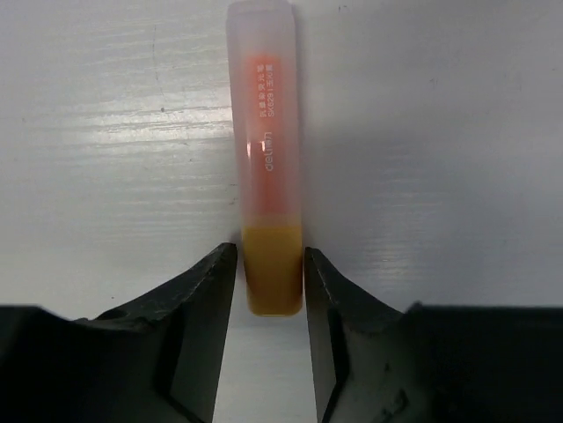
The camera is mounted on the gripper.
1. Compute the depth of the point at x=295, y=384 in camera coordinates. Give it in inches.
6.8 in.
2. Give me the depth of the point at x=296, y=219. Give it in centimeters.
13.3 cm.
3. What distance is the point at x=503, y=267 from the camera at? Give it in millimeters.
149 mm.
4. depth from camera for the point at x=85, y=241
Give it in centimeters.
15.2 cm.
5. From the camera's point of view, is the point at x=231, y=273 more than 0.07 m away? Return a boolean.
True
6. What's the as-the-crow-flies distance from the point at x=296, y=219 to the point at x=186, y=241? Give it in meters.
0.050 m.
